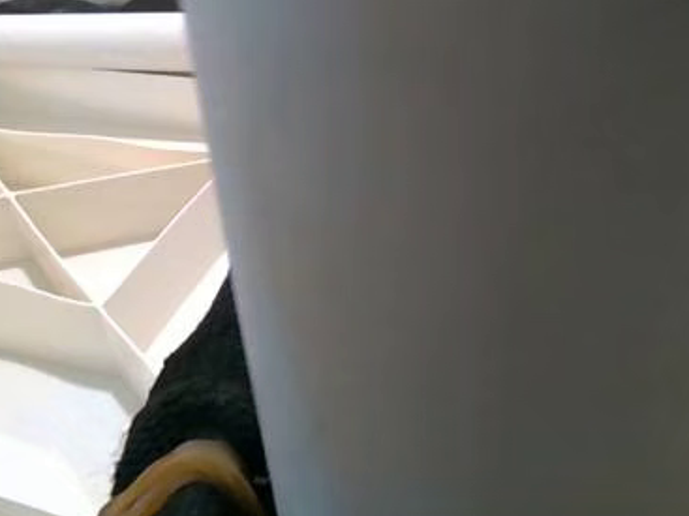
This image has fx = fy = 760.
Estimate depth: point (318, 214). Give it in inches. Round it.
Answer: 2
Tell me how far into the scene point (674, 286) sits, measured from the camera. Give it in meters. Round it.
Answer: 0.05
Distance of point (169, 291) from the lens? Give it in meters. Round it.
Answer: 0.25
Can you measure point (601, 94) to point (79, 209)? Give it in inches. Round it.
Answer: 11
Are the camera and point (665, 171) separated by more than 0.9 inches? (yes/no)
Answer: Yes
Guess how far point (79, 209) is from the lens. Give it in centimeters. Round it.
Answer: 28
